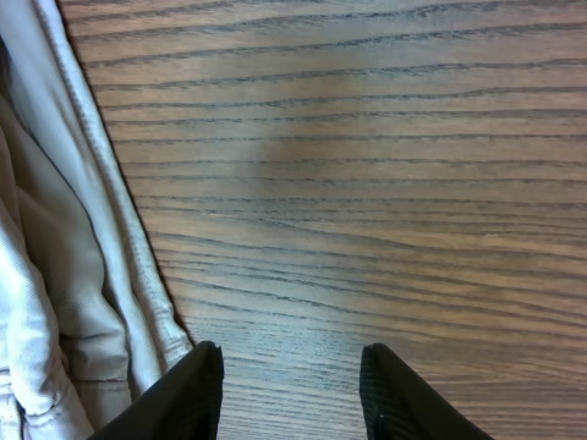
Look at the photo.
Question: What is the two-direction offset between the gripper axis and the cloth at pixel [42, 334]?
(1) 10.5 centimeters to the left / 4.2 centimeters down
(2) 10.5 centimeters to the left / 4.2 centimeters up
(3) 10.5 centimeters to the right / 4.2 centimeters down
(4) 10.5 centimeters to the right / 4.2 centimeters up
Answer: 1

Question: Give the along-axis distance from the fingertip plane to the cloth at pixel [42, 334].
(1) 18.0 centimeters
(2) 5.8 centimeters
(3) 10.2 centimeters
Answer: 2

